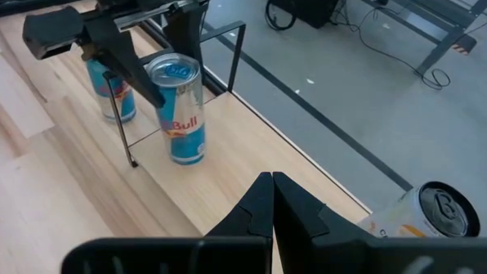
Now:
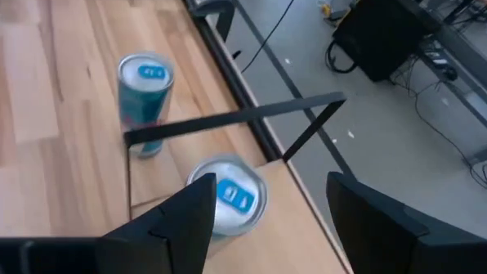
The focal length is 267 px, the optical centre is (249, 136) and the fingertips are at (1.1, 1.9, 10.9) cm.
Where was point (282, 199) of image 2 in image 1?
[236, 116]
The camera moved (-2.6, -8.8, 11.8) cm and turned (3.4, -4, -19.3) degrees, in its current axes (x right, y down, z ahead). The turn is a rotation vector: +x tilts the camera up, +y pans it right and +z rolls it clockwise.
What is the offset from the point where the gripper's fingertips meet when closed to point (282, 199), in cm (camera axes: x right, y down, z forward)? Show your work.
Same point in image 1: (236, 116)
Lens distortion: small
Corrected for the turn = (236, 116) rotated by (-3.4, 4, 19.3) degrees = (259, 132)
Disparity in y = 132 - 199 = -67 px
Pixels from centre = 132 - 136 = -4 px
Depth = (focal length * move down - pixels from centre * move ahead) / disparity = (267 * (-8.8) - (-4) * 11.8) / (-67) = (-2349.6 - (-47.2)) / (-67) = -2302.4 / (-67) = 34.4 cm
Right of the camera = (x - centre x) * depth / focal length = (282 - 249) * 34.4 / 267 = 4.3 cm
Down from the camera = (y - centre y) * depth / focal length = (199 - 136) * 34.4 / 267 = 8.1 cm
From the fingertips = (right, down, depth) - fingertips = (4.3, 8.1, 34.4) - (1.1, 1.9, 10.9) = (3.2, 6.2, 23.5) cm
Is that point where the fingertips would close? no
